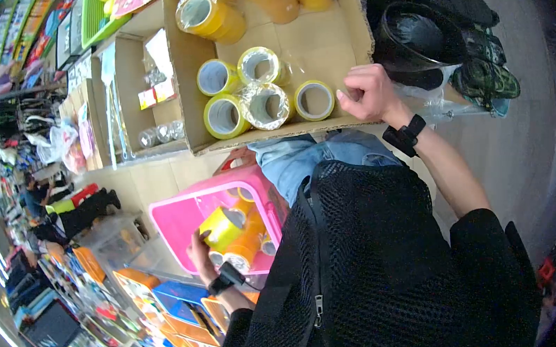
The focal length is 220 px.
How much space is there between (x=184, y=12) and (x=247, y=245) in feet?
2.652

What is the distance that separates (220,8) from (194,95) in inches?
8.21

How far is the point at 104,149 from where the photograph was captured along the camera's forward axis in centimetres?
64.2

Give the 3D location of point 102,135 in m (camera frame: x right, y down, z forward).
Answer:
(-0.675, -0.140, 0.622)

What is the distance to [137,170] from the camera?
1.655m

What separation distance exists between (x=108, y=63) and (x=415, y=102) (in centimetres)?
103.1

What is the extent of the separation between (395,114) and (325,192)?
0.535ft

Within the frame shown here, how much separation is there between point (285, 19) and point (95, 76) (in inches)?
28.86

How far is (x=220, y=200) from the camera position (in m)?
0.984

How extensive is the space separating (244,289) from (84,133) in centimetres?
80.5

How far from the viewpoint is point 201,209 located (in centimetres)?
104.3

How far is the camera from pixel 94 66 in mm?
527

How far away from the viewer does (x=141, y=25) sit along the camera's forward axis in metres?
0.434

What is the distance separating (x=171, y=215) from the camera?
886mm

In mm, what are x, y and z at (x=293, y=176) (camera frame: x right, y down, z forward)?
(39, 7, 548)

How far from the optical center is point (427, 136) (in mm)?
266

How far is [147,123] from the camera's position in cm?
58.5

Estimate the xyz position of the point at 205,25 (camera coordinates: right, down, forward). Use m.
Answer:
(-0.143, -0.299, 0.346)
